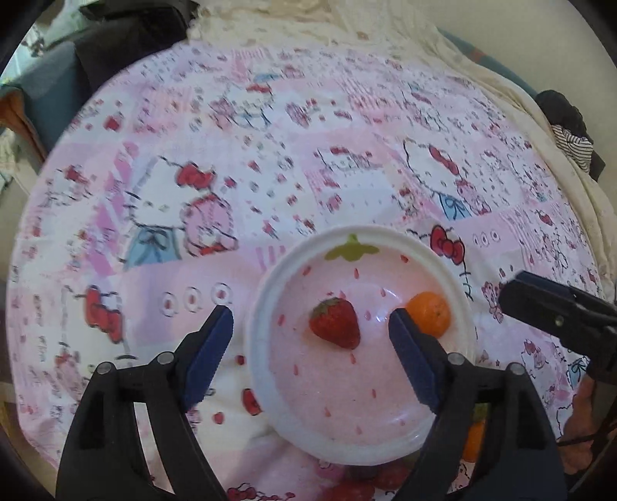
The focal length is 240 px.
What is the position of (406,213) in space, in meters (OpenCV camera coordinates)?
(0.098, -0.034, 0.227)

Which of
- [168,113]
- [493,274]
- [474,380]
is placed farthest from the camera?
[168,113]

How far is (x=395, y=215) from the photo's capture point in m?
0.225

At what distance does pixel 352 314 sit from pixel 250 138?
0.721ft

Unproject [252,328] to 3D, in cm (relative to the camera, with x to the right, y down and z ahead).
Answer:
(-3.8, 5.4, 15.0)

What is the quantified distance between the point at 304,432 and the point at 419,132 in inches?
15.80

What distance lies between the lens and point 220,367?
5.74 inches

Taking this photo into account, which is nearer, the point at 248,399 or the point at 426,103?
the point at 248,399

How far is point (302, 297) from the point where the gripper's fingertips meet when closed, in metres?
0.054

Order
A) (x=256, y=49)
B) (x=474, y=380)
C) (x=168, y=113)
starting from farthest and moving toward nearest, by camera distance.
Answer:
(x=256, y=49), (x=168, y=113), (x=474, y=380)

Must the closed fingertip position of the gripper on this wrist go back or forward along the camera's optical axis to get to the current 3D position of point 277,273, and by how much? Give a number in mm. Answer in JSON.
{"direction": "forward", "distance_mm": 42}

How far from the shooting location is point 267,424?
5.07 inches

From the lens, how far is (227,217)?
0.619ft

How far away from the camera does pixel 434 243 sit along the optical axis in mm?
220

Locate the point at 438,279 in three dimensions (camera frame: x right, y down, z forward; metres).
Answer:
(0.123, 0.031, 0.202)

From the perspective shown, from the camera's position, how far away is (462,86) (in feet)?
1.822

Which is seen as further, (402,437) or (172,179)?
(172,179)

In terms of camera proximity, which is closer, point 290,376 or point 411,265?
point 290,376

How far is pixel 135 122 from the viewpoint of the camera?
209 mm

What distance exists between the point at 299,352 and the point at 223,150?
215 mm

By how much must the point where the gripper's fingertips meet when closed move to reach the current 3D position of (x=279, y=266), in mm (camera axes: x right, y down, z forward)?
(-22, -21, 43)

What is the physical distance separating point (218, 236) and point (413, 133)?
1.023ft

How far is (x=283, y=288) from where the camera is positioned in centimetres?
17.5

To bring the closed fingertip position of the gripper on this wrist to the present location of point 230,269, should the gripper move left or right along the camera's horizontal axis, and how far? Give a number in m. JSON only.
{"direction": "left", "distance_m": 0.060}

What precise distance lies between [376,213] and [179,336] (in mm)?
203

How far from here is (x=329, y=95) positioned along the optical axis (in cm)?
32.7

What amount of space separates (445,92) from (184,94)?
635 mm
